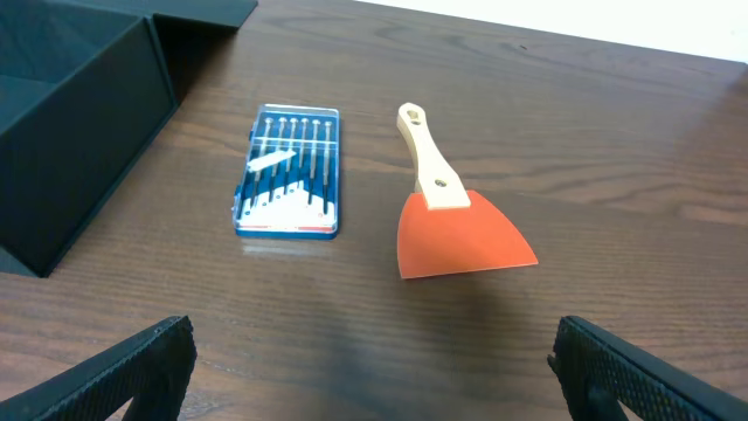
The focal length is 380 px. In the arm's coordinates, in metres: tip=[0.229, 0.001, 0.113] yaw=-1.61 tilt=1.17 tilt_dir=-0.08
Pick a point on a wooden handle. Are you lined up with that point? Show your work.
Wooden handle: pixel (436, 174)
Where the gripper would land if it went straight down: below the picture
Gap right in the picture ≈ 0.061 m
Gap up in the picture ≈ 0.183 m
Picture right, in the arm's axes = (cos(yaw), sin(yaw)) = (cos(-1.61), sin(-1.61)) = (-0.039, -0.999)
Picture up, in the arm's axes = (-sin(yaw), cos(yaw)) = (0.999, -0.039)
Move = gap right × picture right + gap up × picture up = 0.061 × (-0.039, -0.999) + 0.183 × (0.999, -0.039) = (0.180, -0.068) m
Target = tip + move = (0.229, 0.001) + (0.180, -0.068) = (0.409, -0.067) m
Length of the move = √(0.180² + (-0.068)²) = 0.192 m
Lined up (within 0.02 m)? 0.192 ≥ 0.02, so no
